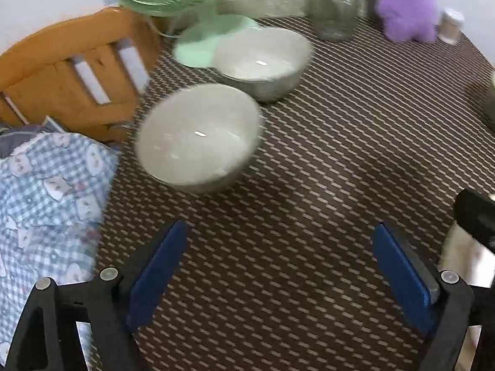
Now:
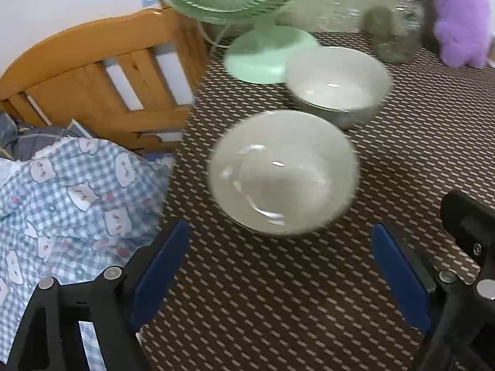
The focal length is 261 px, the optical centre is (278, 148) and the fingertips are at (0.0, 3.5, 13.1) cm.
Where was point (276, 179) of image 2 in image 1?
[198, 148]
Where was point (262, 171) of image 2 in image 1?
[186, 142]
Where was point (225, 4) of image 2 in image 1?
out of view
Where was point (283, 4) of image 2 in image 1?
out of view
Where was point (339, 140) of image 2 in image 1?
[250, 105]
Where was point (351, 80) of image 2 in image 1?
[280, 56]
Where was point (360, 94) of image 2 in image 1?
[285, 67]
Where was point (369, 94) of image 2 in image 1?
[293, 66]
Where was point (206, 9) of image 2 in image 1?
[144, 3]
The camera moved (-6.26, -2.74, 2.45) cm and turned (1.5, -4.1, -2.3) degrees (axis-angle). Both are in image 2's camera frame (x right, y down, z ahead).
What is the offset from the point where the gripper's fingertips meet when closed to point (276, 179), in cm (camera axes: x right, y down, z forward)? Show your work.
In image 1: (198, 148)
Lens distortion: small
Without the rotation = (198, 148) rotated by (-1.5, 4.1, 2.3) degrees = (218, 152)
Parallax in x = 218 - 276 = -58 px
Pixels from centre = 218 - 278 = -60 px
Depth = (focal length · move right - pixels from centre · move ahead) / parallax = (261 · (-6.26) - (-60) · 2.45) / (-58) = (-1633.86 - (-147)) / (-58) = -1486.86 / (-58) = 25.6 cm
Right of the camera = (x - centre x) · depth / focal length = (276 - 278) · 25.6 / 261 = -0.2 cm
Down from the camera = (y - centre y) · depth / focal length = (179 - 148) · 25.6 / 261 = 3.0 cm
From the fingertips = (right, down, depth) - fingertips = (-0.2, 3.0, 25.6) - (0.0, 3.5, 13.1) = (-0.2, -0.5, 12.5) cm
Is that point where the fingertips would close? no
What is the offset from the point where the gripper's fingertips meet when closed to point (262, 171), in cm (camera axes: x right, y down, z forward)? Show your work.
In image 1: (186, 142)
Lens distortion: too large to triangulate
Estimated depth ≈ 25.4 cm
Right of the camera = (x - centre x) · depth / focal length = (262 - 278) · 25.4 / 261 = -1.6 cm
Down from the camera = (y - centre y) · depth / focal length = (171 - 148) · 25.4 / 261 = 2.2 cm
From the fingertips = (right, down, depth) - fingertips = (-1.6, 2.2, 25.4) - (0.0, 3.5, 13.1) = (-1.6, -1.3, 12.3) cm
Is that point where the fingertips would close? no
